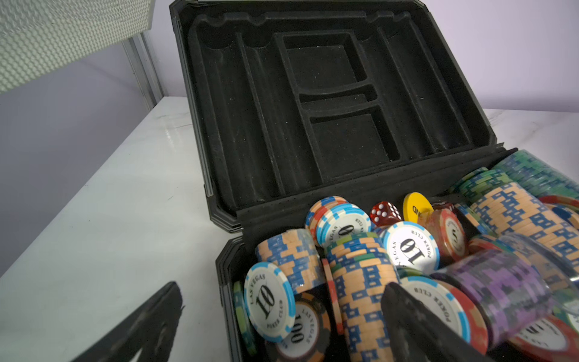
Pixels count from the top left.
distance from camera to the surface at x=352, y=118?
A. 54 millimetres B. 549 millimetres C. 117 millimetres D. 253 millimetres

D.

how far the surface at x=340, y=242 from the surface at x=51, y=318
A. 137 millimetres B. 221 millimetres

B.

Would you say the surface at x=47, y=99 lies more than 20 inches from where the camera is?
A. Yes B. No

B.

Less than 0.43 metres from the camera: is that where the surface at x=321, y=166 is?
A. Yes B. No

A.

